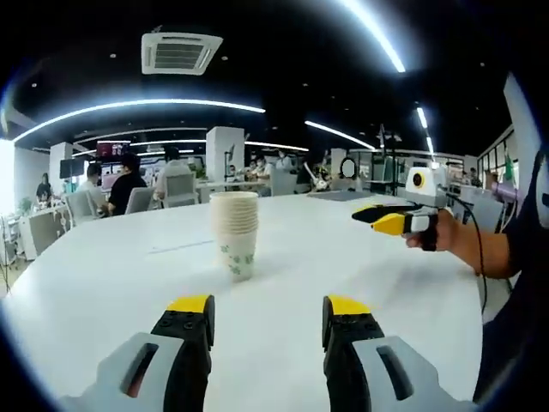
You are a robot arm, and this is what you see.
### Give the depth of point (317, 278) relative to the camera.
From the viewpoint of this photo, point (317, 278) is 278 mm away.

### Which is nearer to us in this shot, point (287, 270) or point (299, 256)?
Between point (287, 270) and point (299, 256), the one closer to the camera is point (287, 270).

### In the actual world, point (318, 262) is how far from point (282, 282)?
The Euclidean distance from point (318, 262) to point (282, 282) measures 100 mm.

